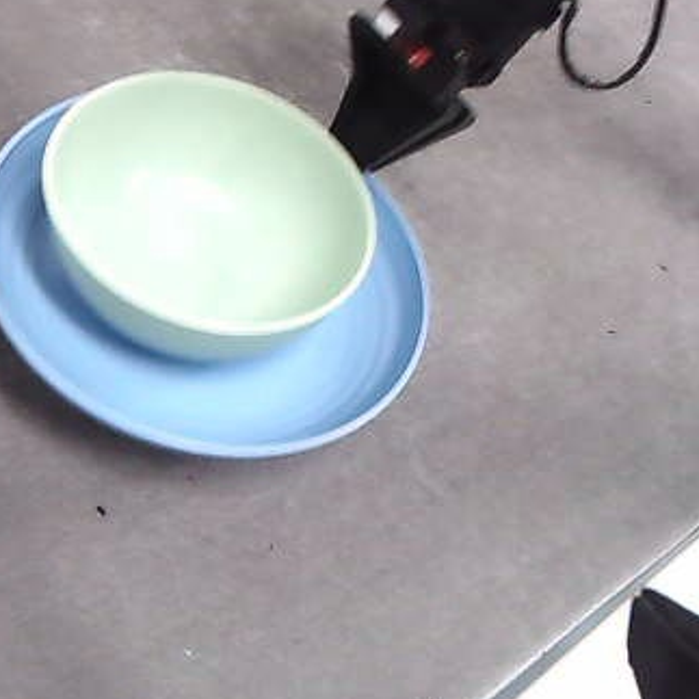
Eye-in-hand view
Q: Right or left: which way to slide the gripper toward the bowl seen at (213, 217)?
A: Left.
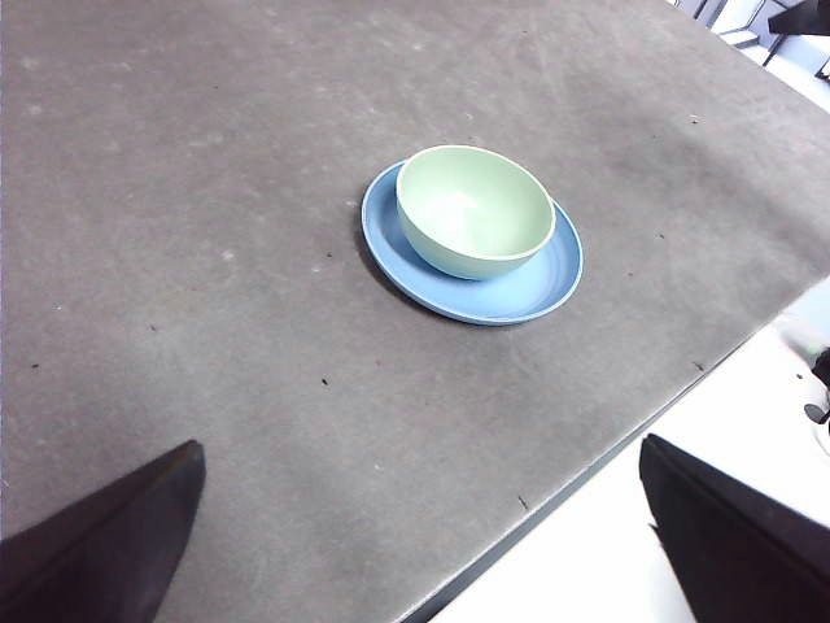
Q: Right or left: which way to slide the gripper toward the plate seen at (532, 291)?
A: Right.
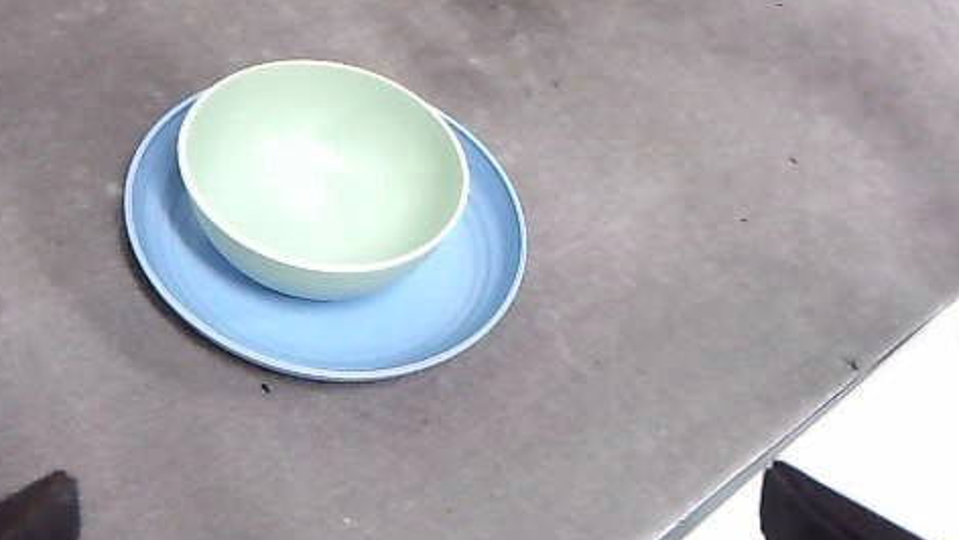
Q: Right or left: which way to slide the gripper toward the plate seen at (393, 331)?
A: Left.
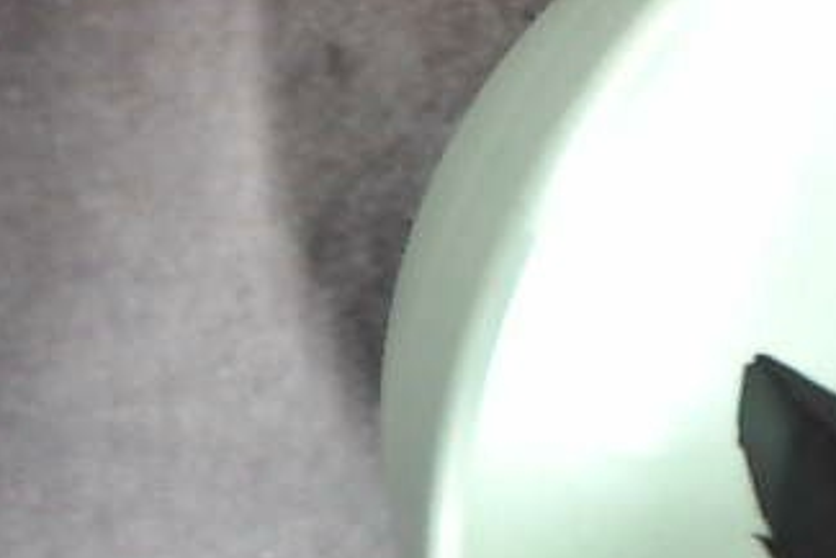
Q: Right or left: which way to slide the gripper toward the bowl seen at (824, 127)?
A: Right.
